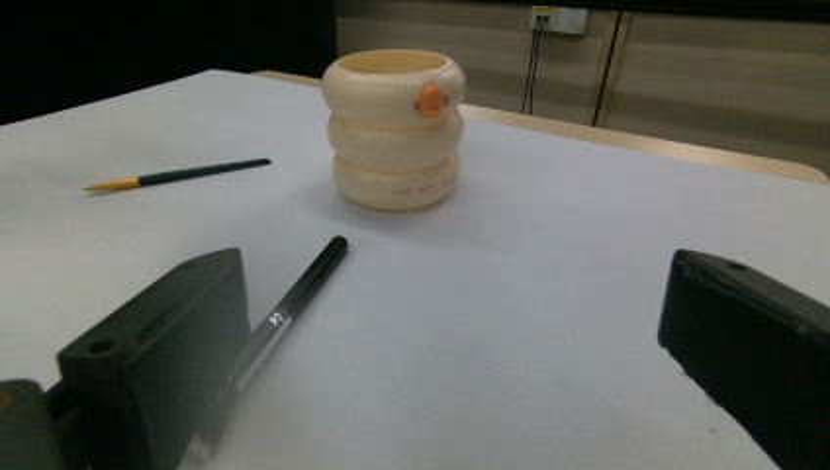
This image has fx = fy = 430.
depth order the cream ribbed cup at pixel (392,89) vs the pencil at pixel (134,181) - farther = pencil
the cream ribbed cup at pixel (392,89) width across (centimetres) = 9.7
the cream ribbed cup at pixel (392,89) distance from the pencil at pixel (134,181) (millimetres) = 239
